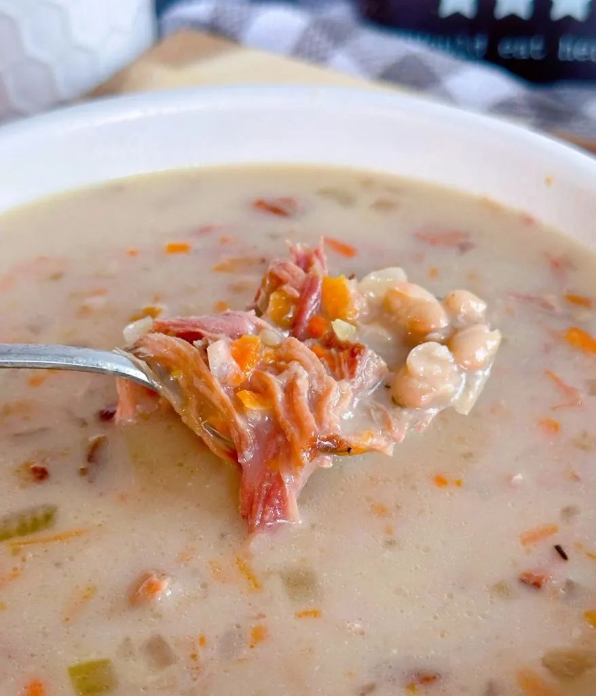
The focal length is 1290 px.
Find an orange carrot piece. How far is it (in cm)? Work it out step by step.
Location: (48, 539)
Edges: (9, 545), (88, 530)
Apparent size = √((88 - 9)² + (545 - 530)²) = 80 px
Actual size ≈ 1.4 cm
Depth = focal length · actual size / apparent size = 1290 · 1.4 / 80 = 22.6 cm
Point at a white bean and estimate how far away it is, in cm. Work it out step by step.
Location: (427, 378)
Edges: (397, 404), (453, 356)
Apparent size = √((453 - 397)² + (404 - 356)²) = 74 px
Actual size ≈ 1.3 cm
Depth = focal length · actual size / apparent size = 1290 · 1.3 / 74 = 22.7 cm
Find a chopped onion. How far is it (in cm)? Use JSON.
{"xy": [380, 283], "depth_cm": 24.8}
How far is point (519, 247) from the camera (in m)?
0.283
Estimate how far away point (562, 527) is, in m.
0.222
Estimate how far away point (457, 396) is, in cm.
23.8
